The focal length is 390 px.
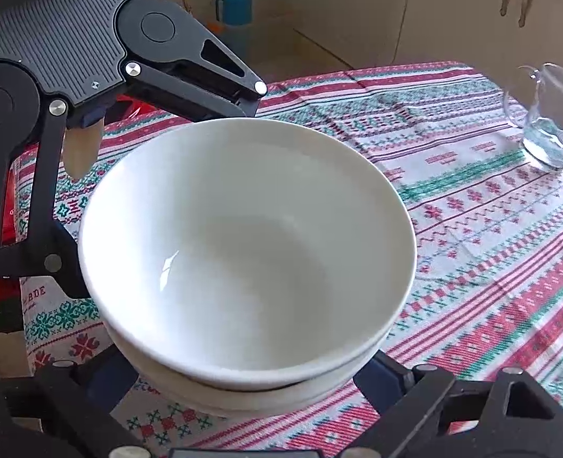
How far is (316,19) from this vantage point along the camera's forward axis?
4.930 feet

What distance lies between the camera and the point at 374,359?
110 millimetres

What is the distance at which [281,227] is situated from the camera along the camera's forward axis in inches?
6.13

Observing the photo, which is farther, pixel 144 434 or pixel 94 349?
pixel 94 349

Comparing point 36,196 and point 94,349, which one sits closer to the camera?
point 36,196

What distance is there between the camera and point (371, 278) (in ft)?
0.413

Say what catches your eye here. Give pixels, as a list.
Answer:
- clear glass mug (554,118)

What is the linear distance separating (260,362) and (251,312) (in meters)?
0.021

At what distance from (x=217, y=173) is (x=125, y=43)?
0.076 meters

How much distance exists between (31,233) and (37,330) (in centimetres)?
10.4

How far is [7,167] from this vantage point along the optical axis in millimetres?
119

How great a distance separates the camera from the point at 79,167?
191mm

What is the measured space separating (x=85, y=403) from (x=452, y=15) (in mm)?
1222

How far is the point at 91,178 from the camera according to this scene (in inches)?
11.20

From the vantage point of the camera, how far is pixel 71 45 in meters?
0.137

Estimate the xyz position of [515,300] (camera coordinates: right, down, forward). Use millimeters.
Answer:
(165, 46, 236)

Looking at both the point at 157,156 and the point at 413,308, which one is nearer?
the point at 157,156

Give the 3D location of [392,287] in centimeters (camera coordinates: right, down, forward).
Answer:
(3.3, 1.7, 11.2)
